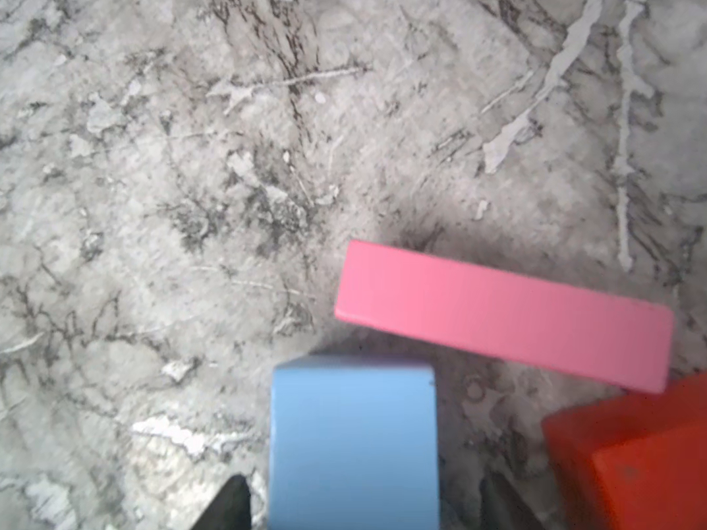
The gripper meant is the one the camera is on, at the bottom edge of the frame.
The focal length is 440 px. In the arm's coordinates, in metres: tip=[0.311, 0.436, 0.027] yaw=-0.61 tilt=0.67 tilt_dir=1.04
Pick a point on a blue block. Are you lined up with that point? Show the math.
Blue block: pixel (354, 429)
Going straight down, the gripper lands at: (369, 504)
Error right in the picture ≈ -0.001 m
Error up in the picture ≈ 0.017 m
Picture right, in the arm's axes = (cos(yaw), sin(yaw)) = (cos(-0.61), sin(-0.61)) = (0.820, -0.573)
Picture up, in the arm's axes = (-sin(yaw), cos(yaw)) = (0.573, 0.820)
Move = error right × picture right + error up × picture up = -0.001 × (0.820, -0.573) + 0.017 × (0.573, 0.820) = (0.009, 0.015) m
Target = tip + move = (0.311, 0.436) + (0.009, 0.015) = (0.320, 0.451) m
Length of the move = √(0.009² + 0.015²) = 0.017 m
Lined up (within 0.02 m)? 0.017 < 0.02, so yes
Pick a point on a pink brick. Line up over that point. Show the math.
Pink brick: pixel (503, 314)
Going straight down, the gripper lands at: (369, 504)
Error right in the picture ≈ 0.027 m
Error up in the picture ≈ 0.037 m
Picture right, in the arm's axes = (cos(yaw), sin(yaw)) = (cos(-0.61), sin(-0.61)) = (0.820, -0.573)
Picture up, in the arm's axes = (-sin(yaw), cos(yaw)) = (0.573, 0.820)
Move = error right × picture right + error up × picture up = 0.027 × (0.820, -0.573) + 0.037 × (0.573, 0.820) = (0.043, 0.015) m
Target = tip + move = (0.311, 0.436) + (0.043, 0.015) = (0.354, 0.451) m
Length of the move = √(0.043² + 0.015²) = 0.046 m
Lined up before the move (within 0.02 m)? 0.046 ≥ 0.02, so no
